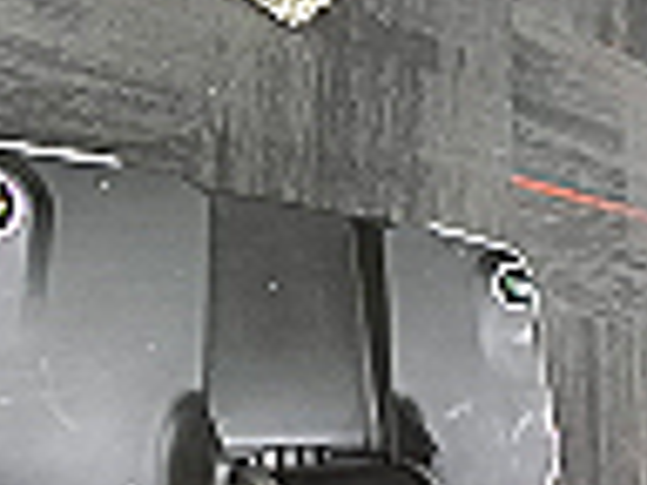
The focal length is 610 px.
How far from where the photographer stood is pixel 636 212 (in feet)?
4.448

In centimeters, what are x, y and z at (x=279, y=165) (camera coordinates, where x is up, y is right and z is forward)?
(11.3, -6.4, 89.5)

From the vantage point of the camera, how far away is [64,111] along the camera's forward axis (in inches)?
29.15

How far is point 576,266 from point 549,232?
0.098 meters

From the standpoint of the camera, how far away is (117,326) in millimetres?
475

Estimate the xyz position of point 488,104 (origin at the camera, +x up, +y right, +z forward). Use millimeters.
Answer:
(259, 311, 1154)

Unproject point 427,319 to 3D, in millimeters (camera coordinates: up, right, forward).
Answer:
(-83, 111, 637)

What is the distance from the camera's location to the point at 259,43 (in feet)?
2.984

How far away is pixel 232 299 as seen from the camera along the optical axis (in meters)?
0.556

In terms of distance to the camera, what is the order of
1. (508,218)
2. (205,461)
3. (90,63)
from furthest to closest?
(508,218), (90,63), (205,461)

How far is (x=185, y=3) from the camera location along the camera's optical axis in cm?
85.4

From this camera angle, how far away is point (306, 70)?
3.108 ft

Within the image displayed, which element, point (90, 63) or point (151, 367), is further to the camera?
point (90, 63)

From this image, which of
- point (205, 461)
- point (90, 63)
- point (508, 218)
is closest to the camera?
point (205, 461)

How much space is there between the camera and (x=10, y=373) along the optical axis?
0.430 metres

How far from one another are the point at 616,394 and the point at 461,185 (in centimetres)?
55.7

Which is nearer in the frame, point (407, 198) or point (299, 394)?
point (299, 394)

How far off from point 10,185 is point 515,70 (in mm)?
1015

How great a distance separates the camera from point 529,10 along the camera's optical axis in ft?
4.154

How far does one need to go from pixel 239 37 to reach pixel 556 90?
71.3 cm

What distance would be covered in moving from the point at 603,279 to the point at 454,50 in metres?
0.562

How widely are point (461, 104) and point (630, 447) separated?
0.775 m

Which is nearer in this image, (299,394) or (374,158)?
(299,394)
